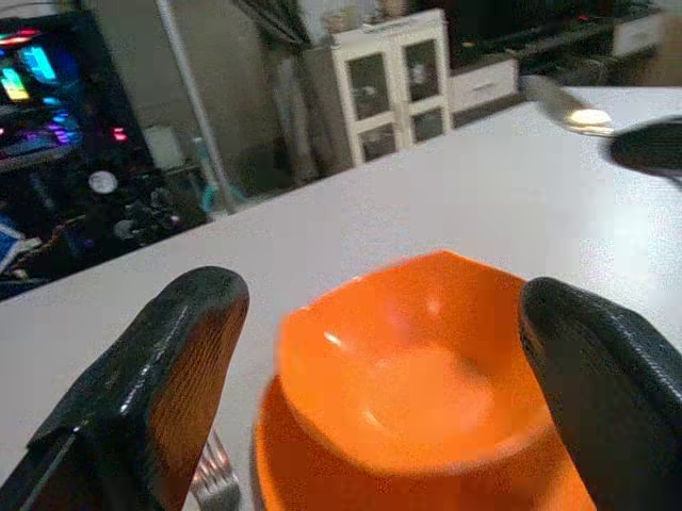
Taking the spot at pixel (x=303, y=425) as the closer one, how much farther is the bowl @ (x=411, y=368)? Roughly is fine.

About 86 mm.

Taking the spot at pixel (x=177, y=463) as the closer one, how much farther is the spot at pixel (x=17, y=184)? Roughly is fine.

About 790 mm.

Taking the spot at pixel (x=163, y=334) as the closer one, how much farther is the spot at pixel (x=402, y=367)? Roughly is fine.

About 250 mm.

